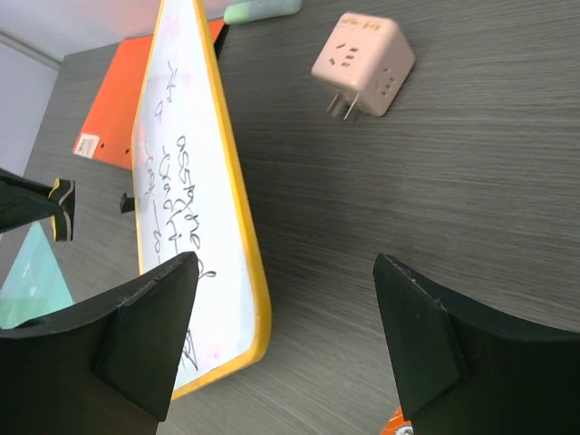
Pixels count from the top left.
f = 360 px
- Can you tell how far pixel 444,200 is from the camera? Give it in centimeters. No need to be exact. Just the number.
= 27
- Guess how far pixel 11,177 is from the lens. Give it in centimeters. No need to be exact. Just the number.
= 36
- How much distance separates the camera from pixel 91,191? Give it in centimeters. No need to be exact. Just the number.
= 61
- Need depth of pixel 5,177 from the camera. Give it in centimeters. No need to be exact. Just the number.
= 36
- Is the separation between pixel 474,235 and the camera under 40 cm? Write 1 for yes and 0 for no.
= 1
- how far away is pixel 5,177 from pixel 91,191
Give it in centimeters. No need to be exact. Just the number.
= 26
